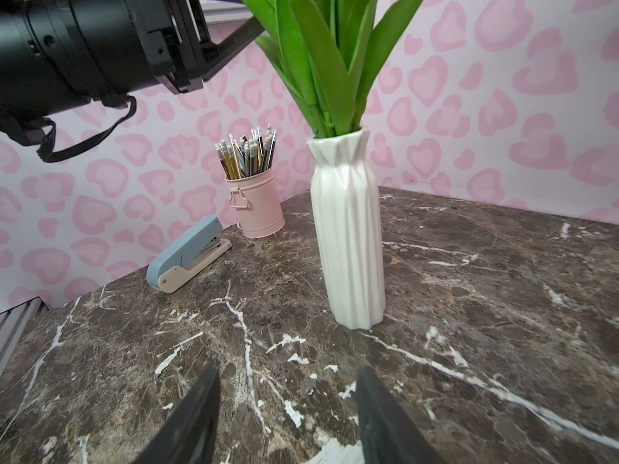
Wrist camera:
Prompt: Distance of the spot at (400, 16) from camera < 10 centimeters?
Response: No.

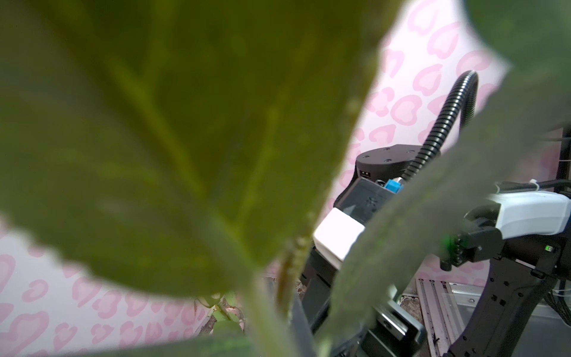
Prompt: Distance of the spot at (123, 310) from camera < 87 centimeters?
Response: Yes.

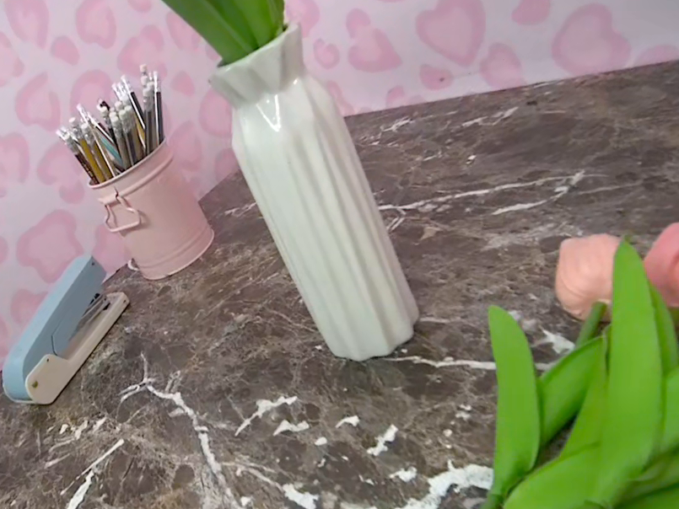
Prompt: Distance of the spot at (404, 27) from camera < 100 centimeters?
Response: Yes.

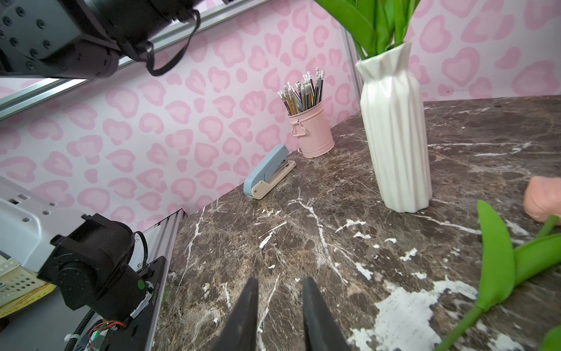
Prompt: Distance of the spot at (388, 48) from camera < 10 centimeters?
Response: No.

